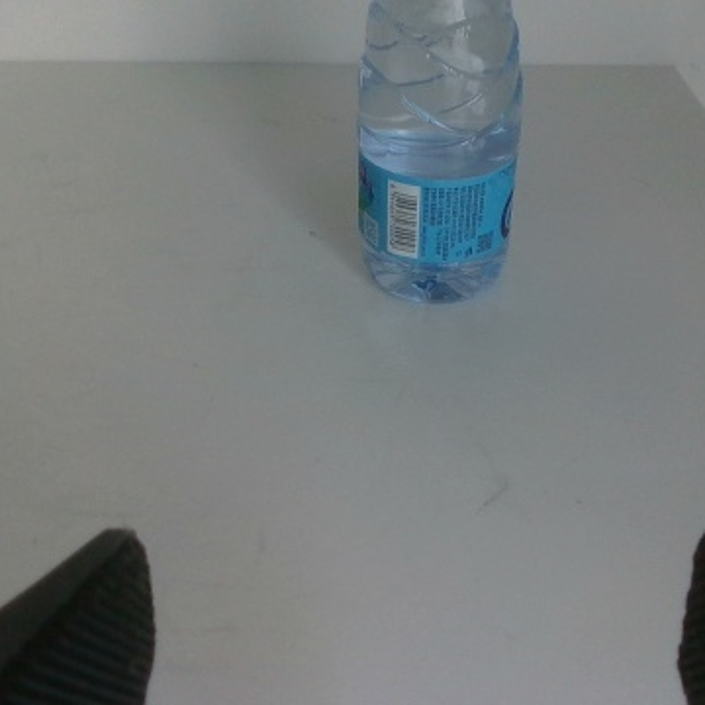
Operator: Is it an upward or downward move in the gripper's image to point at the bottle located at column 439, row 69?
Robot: up
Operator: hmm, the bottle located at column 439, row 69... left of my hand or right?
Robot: right
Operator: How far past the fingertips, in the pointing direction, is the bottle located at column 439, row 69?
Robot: 233 mm
